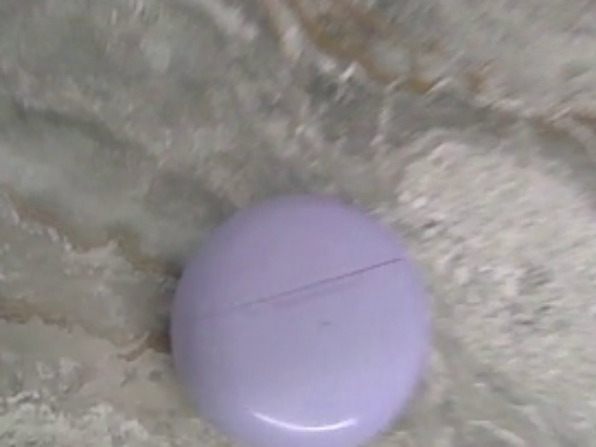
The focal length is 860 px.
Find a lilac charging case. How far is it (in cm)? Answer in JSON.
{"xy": [299, 321], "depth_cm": 15.6}
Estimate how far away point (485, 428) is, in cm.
19.1
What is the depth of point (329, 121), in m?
0.188
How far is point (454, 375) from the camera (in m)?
0.190
